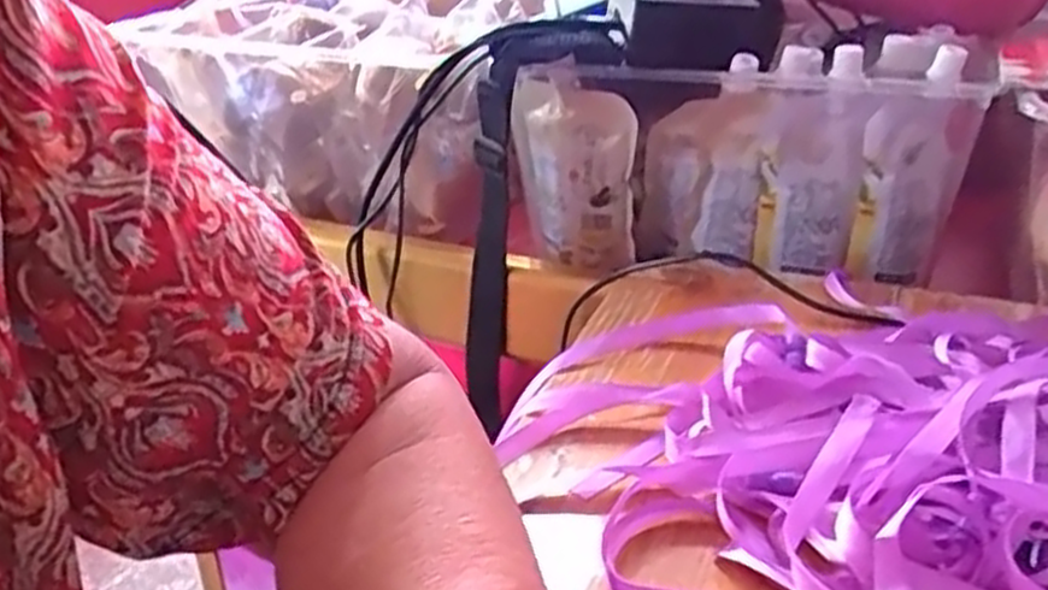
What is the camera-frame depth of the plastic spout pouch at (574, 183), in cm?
60.8
